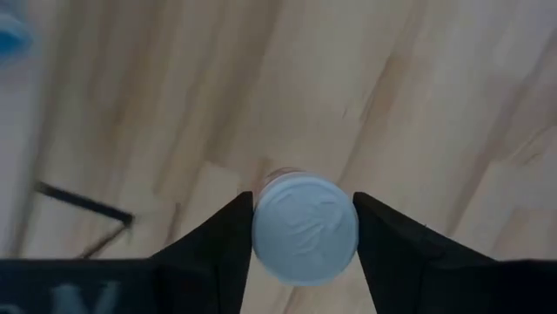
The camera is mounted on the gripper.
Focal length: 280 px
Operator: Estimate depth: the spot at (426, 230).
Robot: approx. 75 mm
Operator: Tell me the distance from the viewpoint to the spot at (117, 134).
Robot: approx. 273 mm
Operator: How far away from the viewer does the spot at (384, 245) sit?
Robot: approx. 79 mm
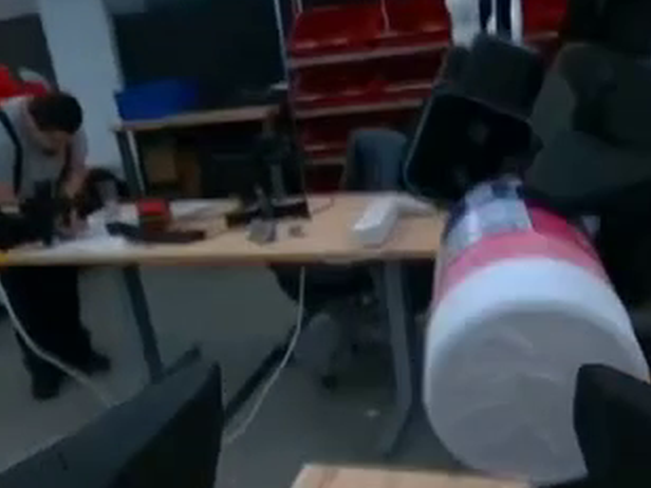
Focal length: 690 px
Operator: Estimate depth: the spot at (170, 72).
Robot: approx. 5441 mm
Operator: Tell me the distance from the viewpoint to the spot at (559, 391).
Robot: approx. 117 mm
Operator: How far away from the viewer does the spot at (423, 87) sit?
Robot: approx. 4965 mm
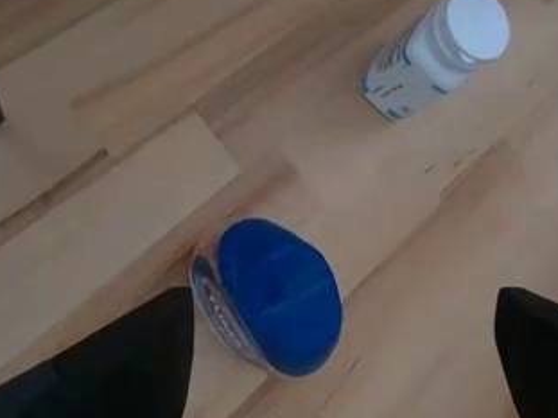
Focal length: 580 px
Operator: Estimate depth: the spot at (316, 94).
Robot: approx. 344 mm
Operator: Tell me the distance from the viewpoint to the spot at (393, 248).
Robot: approx. 347 mm
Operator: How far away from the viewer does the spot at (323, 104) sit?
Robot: approx. 345 mm
